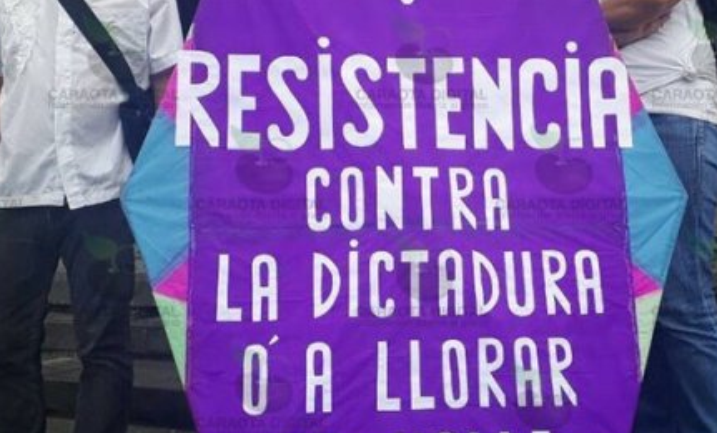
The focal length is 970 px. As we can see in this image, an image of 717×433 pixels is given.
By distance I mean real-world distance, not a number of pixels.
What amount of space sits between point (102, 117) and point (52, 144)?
0.16m

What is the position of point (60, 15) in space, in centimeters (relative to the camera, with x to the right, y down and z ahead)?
(-85, -58, 281)

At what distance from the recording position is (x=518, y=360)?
2170 mm

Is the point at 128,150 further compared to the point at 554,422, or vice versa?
the point at 128,150

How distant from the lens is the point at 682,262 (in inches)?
92.2

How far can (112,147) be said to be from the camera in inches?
112

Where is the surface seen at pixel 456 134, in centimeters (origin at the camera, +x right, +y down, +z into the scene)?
(23, -20, 229)

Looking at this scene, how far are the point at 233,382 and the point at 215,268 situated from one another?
0.25m

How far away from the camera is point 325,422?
210cm

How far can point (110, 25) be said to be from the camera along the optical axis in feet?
9.27

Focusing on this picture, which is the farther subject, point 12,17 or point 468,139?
point 12,17

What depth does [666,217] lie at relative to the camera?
2.23 metres

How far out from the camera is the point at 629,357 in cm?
217

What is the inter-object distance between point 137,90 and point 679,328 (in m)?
1.65

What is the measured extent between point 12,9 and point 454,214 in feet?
4.88

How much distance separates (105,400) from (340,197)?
3.32 ft

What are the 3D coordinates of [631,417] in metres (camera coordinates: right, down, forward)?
(0.61, 0.45, 2.16)

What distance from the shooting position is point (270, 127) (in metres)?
2.25

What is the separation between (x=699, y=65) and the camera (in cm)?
244

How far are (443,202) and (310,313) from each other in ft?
1.32

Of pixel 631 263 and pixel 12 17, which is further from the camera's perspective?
pixel 12 17
